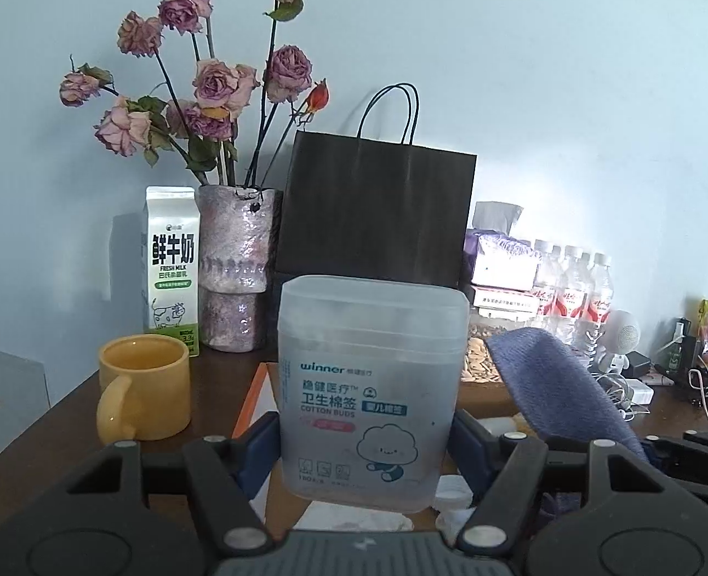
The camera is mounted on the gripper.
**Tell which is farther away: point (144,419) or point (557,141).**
point (557,141)

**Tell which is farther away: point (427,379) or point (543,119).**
point (543,119)

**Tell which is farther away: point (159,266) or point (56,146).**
point (56,146)

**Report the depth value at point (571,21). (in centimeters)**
57.0

